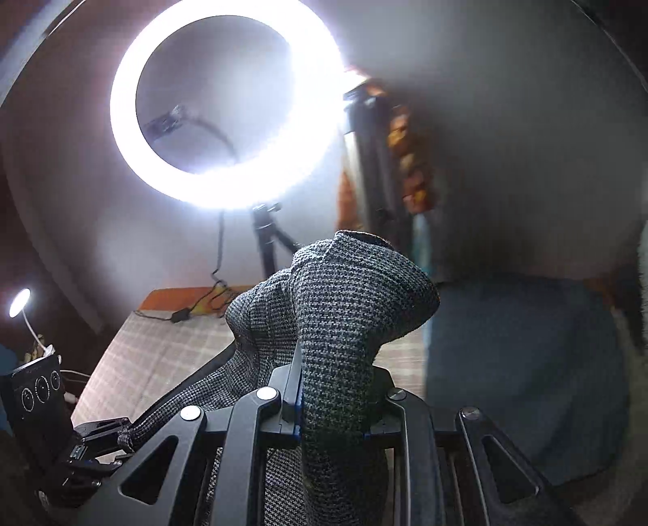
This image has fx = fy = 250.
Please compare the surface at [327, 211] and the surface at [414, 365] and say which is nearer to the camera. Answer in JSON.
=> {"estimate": "surface at [414, 365]"}
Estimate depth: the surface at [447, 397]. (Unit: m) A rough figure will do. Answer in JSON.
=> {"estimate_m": 0.16}
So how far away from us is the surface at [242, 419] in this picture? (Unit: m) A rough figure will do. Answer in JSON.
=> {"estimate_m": 0.07}
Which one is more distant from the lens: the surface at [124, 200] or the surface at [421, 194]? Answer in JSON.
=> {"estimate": "surface at [124, 200]"}
